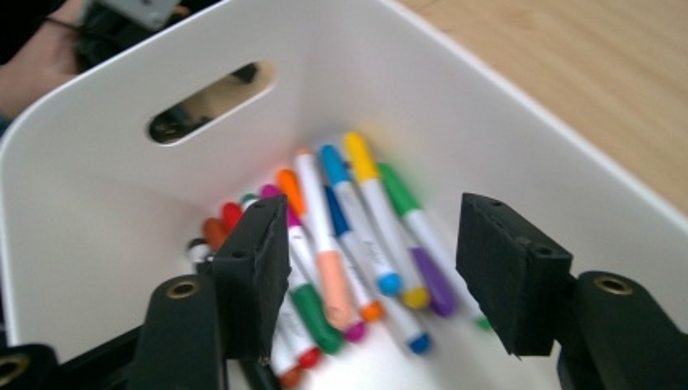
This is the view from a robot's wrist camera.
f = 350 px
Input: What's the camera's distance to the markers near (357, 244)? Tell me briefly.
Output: 241 mm.
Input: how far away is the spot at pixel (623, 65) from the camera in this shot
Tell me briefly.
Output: Looks like 305 mm.
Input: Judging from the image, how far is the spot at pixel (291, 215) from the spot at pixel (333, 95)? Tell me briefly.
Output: They're about 89 mm apart.
